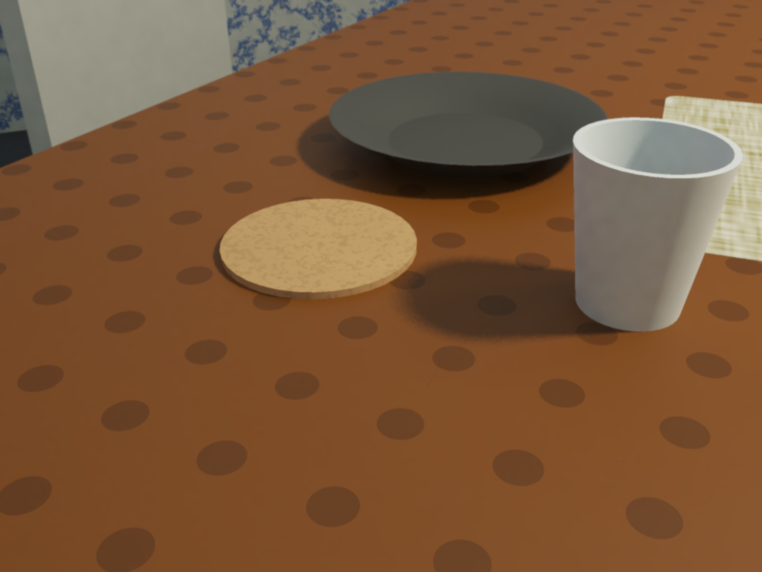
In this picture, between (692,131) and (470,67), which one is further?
(470,67)

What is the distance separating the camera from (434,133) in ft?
1.820

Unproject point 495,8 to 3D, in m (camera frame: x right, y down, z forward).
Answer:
(0.129, -0.313, 0.902)

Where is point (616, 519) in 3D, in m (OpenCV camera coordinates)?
(0.077, 0.077, 0.263)

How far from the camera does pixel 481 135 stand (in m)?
0.551

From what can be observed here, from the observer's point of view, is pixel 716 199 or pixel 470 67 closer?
pixel 716 199

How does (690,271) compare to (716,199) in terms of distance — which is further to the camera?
(690,271)

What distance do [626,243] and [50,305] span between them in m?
0.263

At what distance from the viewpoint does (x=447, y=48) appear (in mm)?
758

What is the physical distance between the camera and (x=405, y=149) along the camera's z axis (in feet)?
1.740

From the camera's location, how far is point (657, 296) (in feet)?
1.124

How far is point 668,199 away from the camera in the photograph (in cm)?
31.2

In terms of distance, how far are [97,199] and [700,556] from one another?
0.377 metres

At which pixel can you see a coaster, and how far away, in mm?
(318,249), 413 mm

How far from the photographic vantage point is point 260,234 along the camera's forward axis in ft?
1.404

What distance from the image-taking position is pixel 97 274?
40.1 cm

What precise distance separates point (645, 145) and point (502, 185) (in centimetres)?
13.3
